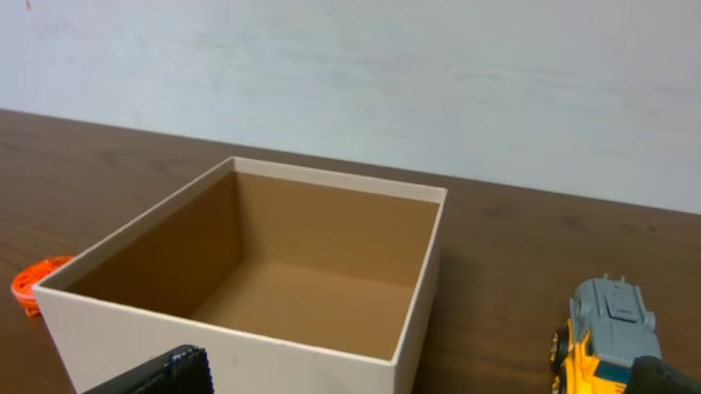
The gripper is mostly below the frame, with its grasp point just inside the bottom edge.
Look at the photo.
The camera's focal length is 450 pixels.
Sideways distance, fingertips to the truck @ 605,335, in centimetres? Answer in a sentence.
The left/right displacement of the truck @ 605,335 relative to the tool tip is 11.5 cm to the right.
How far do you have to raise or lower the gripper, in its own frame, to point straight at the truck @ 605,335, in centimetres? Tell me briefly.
Shift 10.2 cm down.
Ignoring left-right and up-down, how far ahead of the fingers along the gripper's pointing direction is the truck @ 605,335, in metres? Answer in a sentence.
Along the gripper's pointing direction, the truck @ 605,335 lies ahead of the fingertips by 0.145 m.
